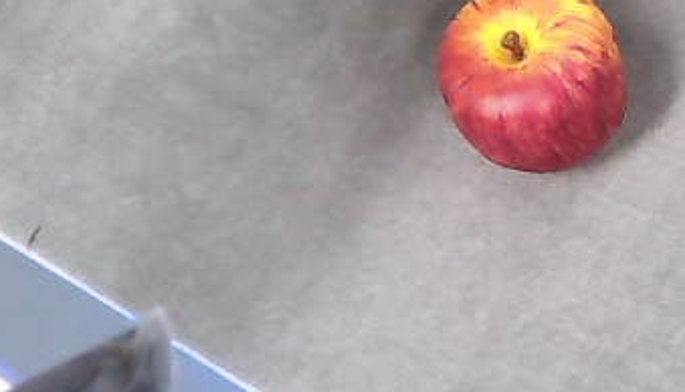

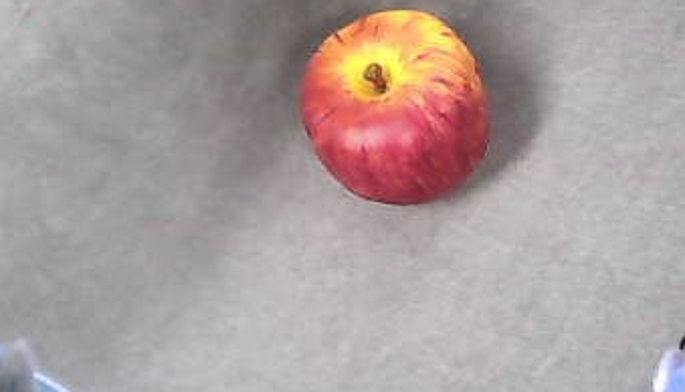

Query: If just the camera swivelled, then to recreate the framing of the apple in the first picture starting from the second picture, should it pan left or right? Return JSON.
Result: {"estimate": "left"}
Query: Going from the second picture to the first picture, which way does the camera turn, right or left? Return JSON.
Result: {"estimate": "left"}
